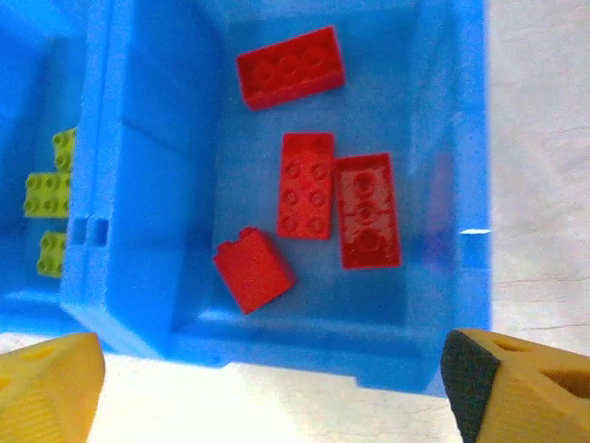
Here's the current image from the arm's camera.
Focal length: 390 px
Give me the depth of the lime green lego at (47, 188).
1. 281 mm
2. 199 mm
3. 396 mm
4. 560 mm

1. 281 mm

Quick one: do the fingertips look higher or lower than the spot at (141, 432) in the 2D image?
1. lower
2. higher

2. higher

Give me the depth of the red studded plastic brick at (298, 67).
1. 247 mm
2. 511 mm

1. 247 mm

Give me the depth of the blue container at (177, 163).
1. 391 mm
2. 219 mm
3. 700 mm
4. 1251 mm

2. 219 mm

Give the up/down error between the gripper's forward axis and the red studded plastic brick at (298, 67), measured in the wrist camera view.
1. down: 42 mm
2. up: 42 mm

2. up: 42 mm

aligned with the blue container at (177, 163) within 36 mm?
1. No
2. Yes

1. No

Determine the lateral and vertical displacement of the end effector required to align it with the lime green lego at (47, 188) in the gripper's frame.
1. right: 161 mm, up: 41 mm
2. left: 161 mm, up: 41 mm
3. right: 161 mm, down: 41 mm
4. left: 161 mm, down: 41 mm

4. left: 161 mm, down: 41 mm

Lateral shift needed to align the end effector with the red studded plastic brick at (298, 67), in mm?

right: 18 mm

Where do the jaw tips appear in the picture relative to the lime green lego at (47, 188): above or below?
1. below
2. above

1. below

